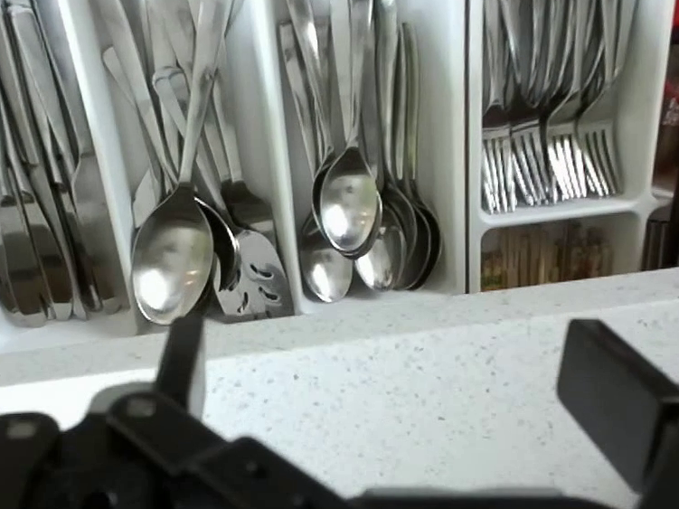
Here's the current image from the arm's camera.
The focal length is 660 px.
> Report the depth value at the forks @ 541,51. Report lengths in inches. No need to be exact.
18
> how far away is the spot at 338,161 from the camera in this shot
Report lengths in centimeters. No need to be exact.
45
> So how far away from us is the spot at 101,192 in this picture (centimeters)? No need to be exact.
45
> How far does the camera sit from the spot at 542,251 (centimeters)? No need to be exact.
51
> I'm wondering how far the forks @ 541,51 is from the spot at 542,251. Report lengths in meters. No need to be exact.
0.14
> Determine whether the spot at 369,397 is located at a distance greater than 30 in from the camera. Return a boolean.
False
